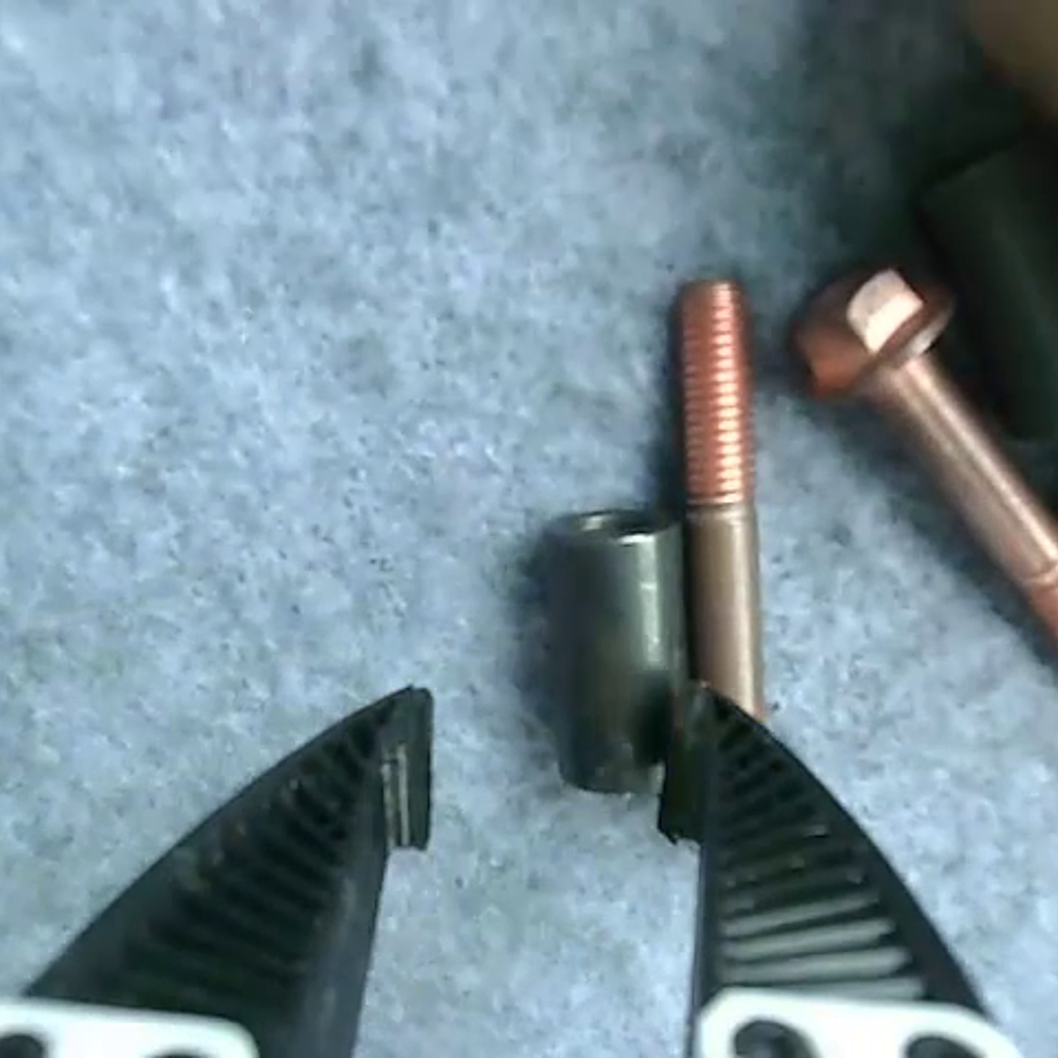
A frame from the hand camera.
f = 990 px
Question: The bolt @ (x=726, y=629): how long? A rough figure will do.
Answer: 0.05 m

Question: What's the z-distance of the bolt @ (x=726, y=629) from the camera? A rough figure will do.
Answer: 0.13 m

